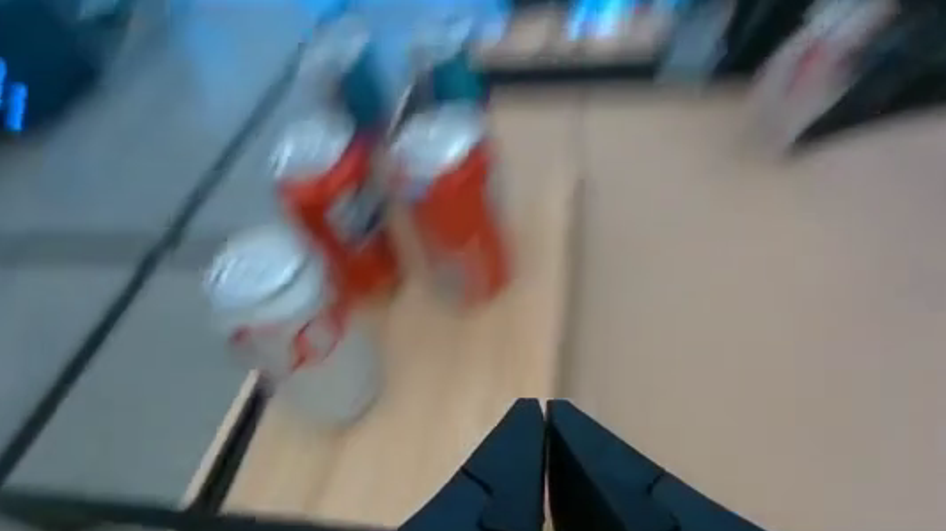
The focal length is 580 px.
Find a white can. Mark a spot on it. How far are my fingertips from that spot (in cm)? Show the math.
Where the fingertips would meet: pixel (541, 425), depth ≈ 11.0 cm
White can: pixel (291, 329), depth ≈ 28.4 cm
Forward = object depth − fingertip depth = 28.4 − 11.0 = 17.4 cm
Right of the fingertips ≈ -10.7 cm
Down from the fingertips ≈ -1.7 cm
Straight-line distance = √(forward² + right² + down²) = √(17.4² + (-10.7)² + (-1.7)²) = 20.5 cm
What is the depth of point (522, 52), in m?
0.636
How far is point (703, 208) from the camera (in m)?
0.488
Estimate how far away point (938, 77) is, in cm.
33.9
